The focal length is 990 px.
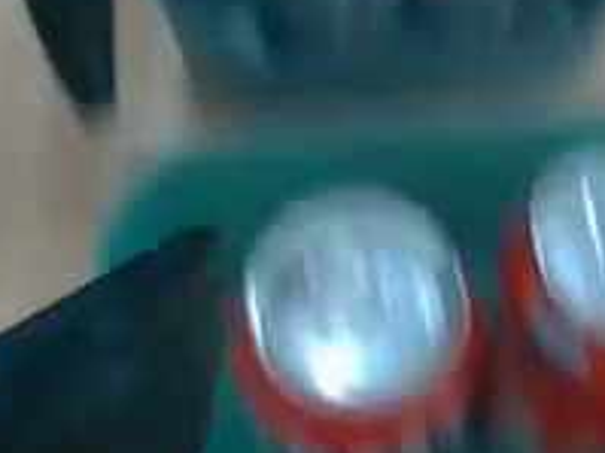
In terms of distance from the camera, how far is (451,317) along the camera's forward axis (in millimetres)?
247

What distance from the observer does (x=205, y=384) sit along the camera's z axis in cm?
10.2

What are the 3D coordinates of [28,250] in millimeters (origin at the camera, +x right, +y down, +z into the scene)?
(-103, 8, 404)

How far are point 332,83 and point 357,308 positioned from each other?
0.165m

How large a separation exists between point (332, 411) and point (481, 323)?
5.6 cm

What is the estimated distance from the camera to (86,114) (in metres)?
0.218

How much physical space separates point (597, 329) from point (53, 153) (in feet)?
0.845

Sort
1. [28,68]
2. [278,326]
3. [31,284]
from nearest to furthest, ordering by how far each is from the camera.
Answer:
[278,326] → [31,284] → [28,68]

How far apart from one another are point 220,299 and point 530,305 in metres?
0.168

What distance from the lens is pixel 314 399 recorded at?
0.239 meters

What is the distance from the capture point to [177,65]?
0.447 m

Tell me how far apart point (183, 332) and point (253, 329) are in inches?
6.11

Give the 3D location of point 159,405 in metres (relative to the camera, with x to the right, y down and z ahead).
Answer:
(-0.012, 0.015, 0.090)

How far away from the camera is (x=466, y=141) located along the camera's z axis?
336 millimetres

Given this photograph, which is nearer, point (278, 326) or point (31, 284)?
point (278, 326)

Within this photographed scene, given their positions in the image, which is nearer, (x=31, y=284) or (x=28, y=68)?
(x=31, y=284)

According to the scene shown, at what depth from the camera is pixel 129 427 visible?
0.084 meters

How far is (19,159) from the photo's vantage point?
1.393ft

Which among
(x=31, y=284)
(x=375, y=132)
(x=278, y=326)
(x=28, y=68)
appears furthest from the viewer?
(x=28, y=68)

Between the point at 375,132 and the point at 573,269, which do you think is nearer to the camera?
the point at 573,269

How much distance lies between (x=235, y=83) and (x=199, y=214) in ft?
0.231

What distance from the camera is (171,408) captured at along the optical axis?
3.65 inches

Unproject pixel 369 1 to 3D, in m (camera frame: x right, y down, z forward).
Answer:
(0.029, -0.095, 0.414)
